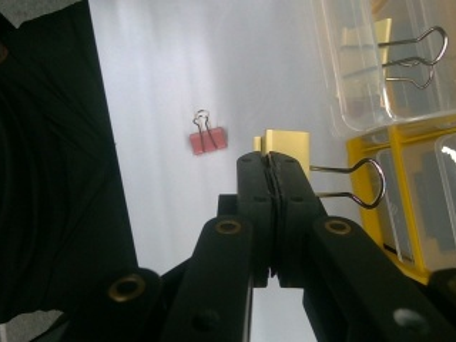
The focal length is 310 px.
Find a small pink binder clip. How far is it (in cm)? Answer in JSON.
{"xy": [208, 140], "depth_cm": 38.5}
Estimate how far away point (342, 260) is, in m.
0.064
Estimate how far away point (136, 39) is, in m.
0.404
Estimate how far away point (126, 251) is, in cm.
47.8
